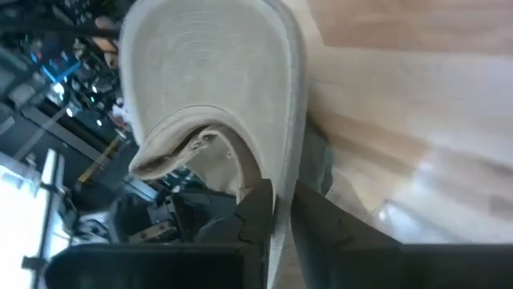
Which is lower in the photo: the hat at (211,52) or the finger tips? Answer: the finger tips
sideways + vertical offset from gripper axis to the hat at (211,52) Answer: left: 3.7 cm, then up: 5.6 cm
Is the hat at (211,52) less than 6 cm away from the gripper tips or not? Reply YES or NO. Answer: NO
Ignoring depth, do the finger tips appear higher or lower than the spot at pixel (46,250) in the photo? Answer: higher
